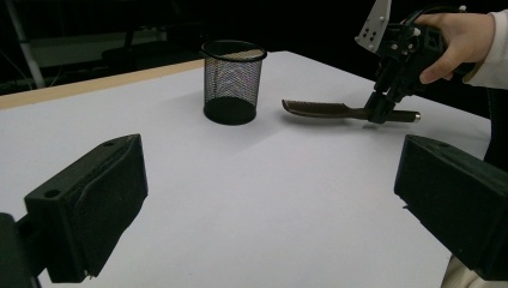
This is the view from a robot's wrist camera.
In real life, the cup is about 5.0 inches long.
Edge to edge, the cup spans 2.9 inches.
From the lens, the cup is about 13.7 inches away.
